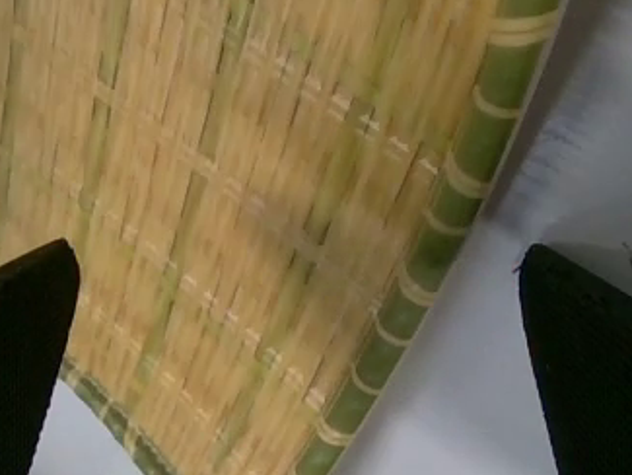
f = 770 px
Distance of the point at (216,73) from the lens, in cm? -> Its depth is about 16.8 cm.
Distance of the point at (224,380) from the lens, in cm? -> Its depth is about 20.7 cm.
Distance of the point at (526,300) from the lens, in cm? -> Its depth is about 14.6 cm.
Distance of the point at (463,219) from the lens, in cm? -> Its depth is about 13.9 cm.
